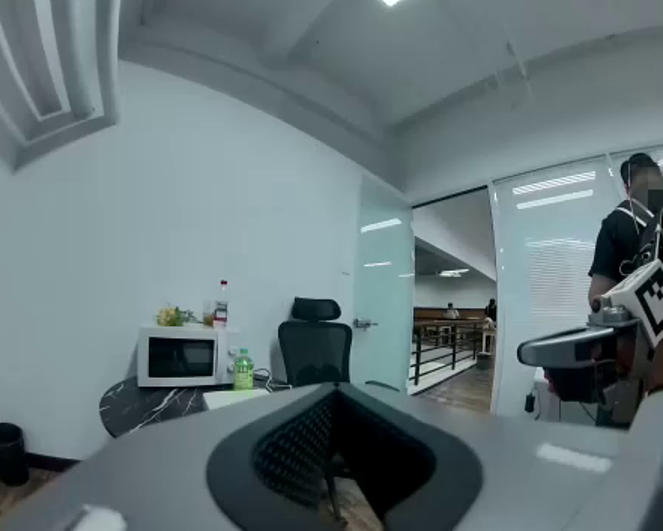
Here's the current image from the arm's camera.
**Question:** How far off is the spot at pixel <534, 306> from whoever took this picture? Use a full sentence.
**Answer:** In camera coordinates, the spot at pixel <534, 306> has a depth of 1.49 metres.

**Question:** What is the distance between the spot at pixel <534, 306> and the spot at pixel <390, 217>, measured point to point? Use a full sentence.
**Answer:** The spot at pixel <390, 217> lies at a distance from the spot at pixel <534, 306> of about 1.62 metres.

**Question:** I need to know: is the spot at pixel <292, 268> over 1 metre from the camera?
**Answer:** yes

**Question:** Quick one: the spot at pixel <387, 337> nearer the lens than the spot at pixel <299, 173>?
**Answer:** no

**Question:** What's the distance to the spot at pixel <390, 217> from the camera position? Use a full sentence.
**Answer:** Relative to the camera, the spot at pixel <390, 217> sits at a depth of 2.35 metres.

**Question:** i need the depth for the spot at pixel <403, 288>
Use a full sentence.
**Answer:** The spot at pixel <403, 288> is at a depth of 2.32 metres.

**Question:** Where along the depth axis is the spot at pixel <525, 257>, counting from the camera? Use a full sentence.
**Answer:** The estimated depth of the spot at pixel <525, 257> from the camera is 1.61 metres.

**Question:** How far do you reckon the spot at pixel <292, 268> is from the spot at pixel <387, 337>? Use a full sentence.
**Answer:** As the crow flies, the spot at pixel <292, 268> to the spot at pixel <387, 337> is 1.16 metres.

